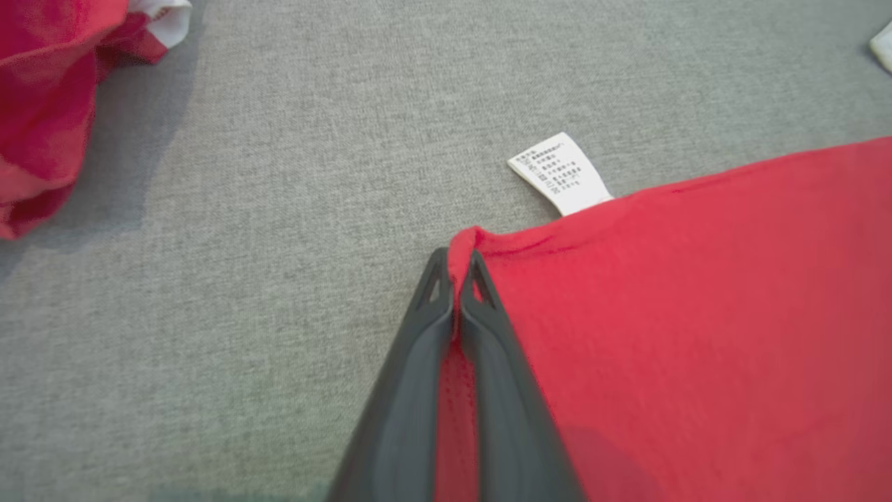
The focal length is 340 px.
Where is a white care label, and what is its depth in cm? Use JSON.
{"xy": [561, 174], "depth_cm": 12.1}
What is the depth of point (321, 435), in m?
0.094
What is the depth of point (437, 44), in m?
0.142
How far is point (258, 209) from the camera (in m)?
0.114
